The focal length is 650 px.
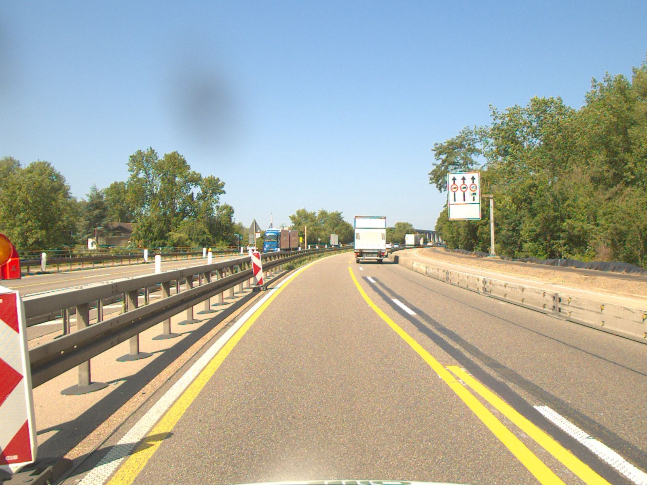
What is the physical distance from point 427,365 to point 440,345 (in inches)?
67.9

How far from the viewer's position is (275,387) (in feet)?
22.4

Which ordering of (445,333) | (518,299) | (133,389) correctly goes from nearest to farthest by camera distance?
(133,389) < (445,333) < (518,299)

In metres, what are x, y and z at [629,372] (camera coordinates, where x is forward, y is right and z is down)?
(7.79, 3.65, 1.48)

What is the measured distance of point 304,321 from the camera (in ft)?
41.4

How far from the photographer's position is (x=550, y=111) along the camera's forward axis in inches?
2533

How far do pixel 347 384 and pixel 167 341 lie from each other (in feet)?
14.5

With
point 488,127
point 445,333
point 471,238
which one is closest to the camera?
point 445,333

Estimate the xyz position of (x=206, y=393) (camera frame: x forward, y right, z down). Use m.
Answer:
(6.59, -1.18, 1.45)

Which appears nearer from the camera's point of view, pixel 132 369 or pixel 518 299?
pixel 132 369

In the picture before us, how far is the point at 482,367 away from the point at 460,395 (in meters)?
1.24

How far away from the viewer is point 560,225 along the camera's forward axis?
153 feet

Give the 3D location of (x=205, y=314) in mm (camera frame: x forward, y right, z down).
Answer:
(14523, -2624, 1527)

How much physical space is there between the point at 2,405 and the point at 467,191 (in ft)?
195

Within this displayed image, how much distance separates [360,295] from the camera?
19.2 meters

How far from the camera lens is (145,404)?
20.4 ft

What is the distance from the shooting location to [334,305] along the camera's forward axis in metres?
15.9

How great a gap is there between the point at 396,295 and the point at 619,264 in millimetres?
19392

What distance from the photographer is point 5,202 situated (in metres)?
53.0

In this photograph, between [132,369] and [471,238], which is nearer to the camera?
[132,369]

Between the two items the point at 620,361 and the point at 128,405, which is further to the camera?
the point at 620,361

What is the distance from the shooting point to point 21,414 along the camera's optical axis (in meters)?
4.08

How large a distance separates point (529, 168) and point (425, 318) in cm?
5011
